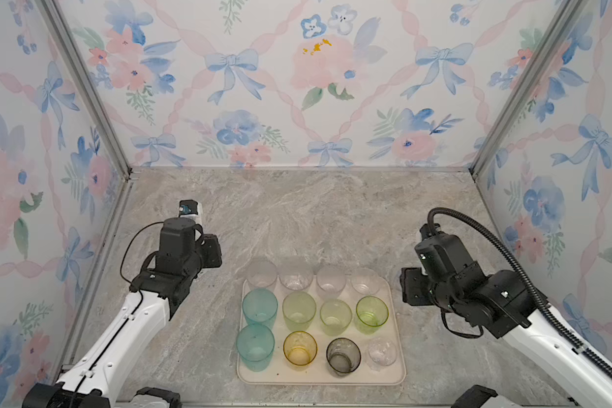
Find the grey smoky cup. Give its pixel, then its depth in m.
(343, 357), 0.848 m
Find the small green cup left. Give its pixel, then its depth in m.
(334, 317), 0.909 m
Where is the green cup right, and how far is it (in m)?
(372, 311), 0.903 m
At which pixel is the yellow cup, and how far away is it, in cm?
(300, 349), 85.4 cm
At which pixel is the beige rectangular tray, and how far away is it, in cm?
(309, 337), 81.0 cm
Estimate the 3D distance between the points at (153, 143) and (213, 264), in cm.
61.2
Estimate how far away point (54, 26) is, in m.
0.874
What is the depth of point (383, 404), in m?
0.806
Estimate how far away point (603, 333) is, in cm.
77.9
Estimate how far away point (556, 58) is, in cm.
94.1
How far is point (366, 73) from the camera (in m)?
1.026
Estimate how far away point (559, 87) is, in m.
0.925
